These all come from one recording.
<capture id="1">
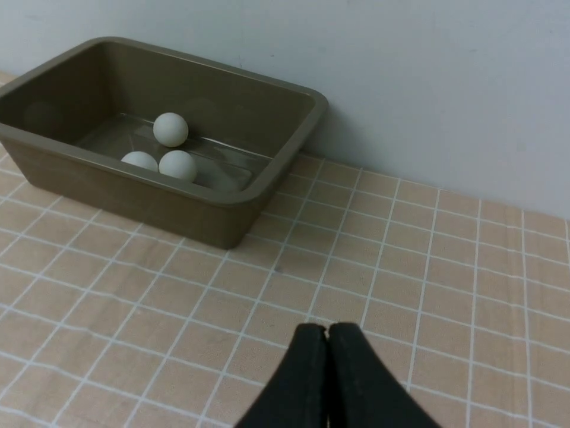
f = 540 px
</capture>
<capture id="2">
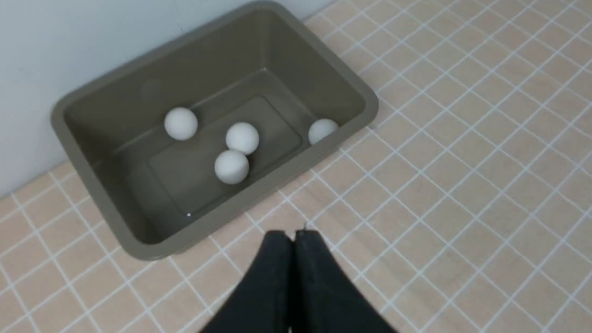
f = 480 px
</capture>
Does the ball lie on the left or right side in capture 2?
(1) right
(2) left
2
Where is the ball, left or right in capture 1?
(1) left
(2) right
1
